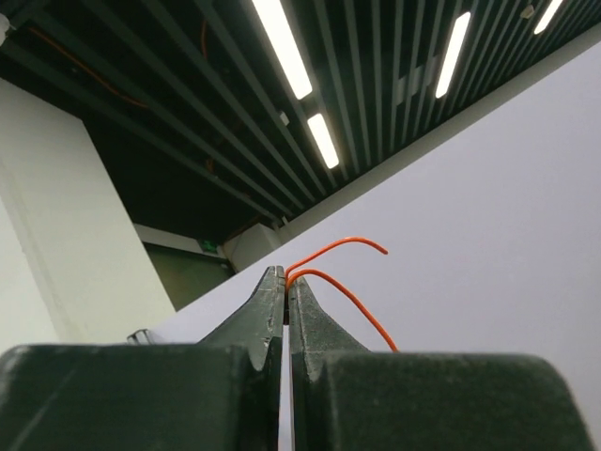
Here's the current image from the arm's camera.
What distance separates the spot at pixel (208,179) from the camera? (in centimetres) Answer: About 289.1 centimetres.
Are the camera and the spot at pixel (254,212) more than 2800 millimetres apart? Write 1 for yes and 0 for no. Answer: 1
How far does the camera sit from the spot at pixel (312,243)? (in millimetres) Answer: About 729 millimetres.
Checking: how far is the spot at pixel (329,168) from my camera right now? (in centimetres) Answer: About 378.6 centimetres.
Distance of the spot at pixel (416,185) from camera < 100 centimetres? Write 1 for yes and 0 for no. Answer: 1
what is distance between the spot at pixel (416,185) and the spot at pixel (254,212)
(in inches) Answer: About 123.1 inches.
